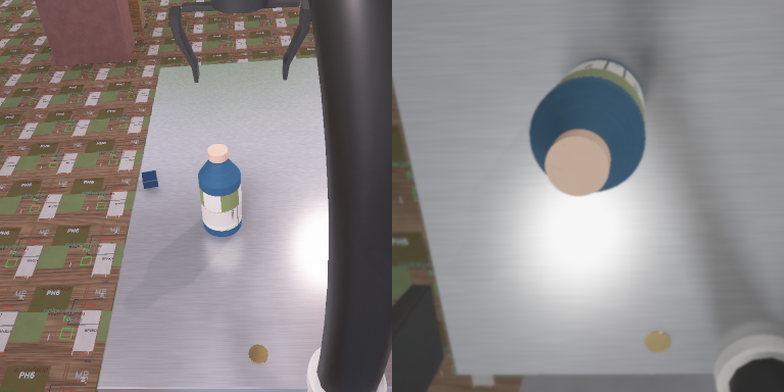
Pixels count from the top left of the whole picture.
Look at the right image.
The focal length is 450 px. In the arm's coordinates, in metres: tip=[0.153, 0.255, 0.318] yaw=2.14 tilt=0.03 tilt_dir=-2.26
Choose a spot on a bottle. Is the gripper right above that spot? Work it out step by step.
Bottle: at (590, 127)
Going straight down, the gripper lands at: (645, 100)
Offset right in the image ≈ -0.030 m
Offset up in the image ≈ 0.012 m, after correcting for the viewing angle (in raw pixels, the point is below the landing spot)
Image right, in the arm's axes = (cos(yaw), sin(yaw)) = (cos(2.14), sin(2.14)) = (-0.539, 0.842)
Image up, in the arm's axes = (-sin(yaw), cos(yaw)) = (-0.842, -0.539)
Move = offset right × image right + offset up × image up = -0.030 × (-0.539, 0.842) + 0.012 × (-0.842, -0.539) = (0.006, -0.032) m
New position = tip + move = (0.153, 0.255) + (0.006, -0.032) = (0.159, 0.223) m
Distance to move = √(0.006² + (-0.032)²) = 0.033 m
Lined up (within 0.02 m)? 0.033 ≥ 0.02, so no
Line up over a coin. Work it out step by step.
Coin: at (658, 341)
Going straight down, the gripper lands at: (645, 100)
Offset right in the image ≈ 0.023 m
Offset up in the image ≈ -0.235 m
Image right, in the arm's axes = (cos(yaw), sin(yaw)) = (cos(2.14), sin(2.14)) = (-0.539, 0.842)
Image up, in the arm's axes = (-sin(yaw), cos(yaw)) = (-0.842, -0.539)
Move = offset right × image right + offset up × image up = 0.023 × (-0.539, 0.842) + (-0.235) × (-0.842, -0.539) = (0.185, 0.146) m
New position = tip + move = (0.153, 0.255) + (0.185, 0.146) = (0.338, 0.401) m
Distance to move = √(0.185² + 0.146²) = 0.236 m
Lined up before moving (within 0.02 m)? 0.236 ≥ 0.02, so no
